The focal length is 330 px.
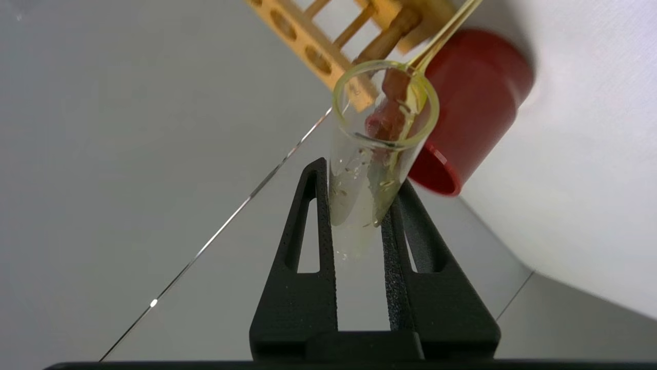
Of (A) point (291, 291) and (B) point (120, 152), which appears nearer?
(A) point (291, 291)

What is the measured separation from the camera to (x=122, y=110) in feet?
1.263

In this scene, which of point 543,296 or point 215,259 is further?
point 543,296

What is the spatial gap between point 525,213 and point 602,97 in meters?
0.215

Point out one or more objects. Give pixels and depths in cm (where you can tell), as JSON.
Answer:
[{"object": "yellow tube", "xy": [377, 149]}, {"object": "red cup", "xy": [470, 110], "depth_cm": 20.7}]

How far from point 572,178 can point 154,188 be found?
0.434 m

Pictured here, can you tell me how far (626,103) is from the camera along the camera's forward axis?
7.34 inches

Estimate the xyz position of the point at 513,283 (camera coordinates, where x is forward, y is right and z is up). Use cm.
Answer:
(53.0, 30.3, -16.3)

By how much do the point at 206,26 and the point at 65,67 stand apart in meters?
0.162

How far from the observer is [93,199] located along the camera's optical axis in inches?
15.39

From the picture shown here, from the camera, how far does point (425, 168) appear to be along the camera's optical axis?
0.266 metres

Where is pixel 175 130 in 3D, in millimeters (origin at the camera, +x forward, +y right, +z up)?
(399, -181, 63)

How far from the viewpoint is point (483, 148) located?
0.711ft

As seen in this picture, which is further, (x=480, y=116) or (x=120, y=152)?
(x=120, y=152)

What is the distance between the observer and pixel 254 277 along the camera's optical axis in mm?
438

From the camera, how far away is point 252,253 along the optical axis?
433mm

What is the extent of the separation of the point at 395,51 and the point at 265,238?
0.274 meters

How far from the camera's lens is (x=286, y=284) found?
79 mm
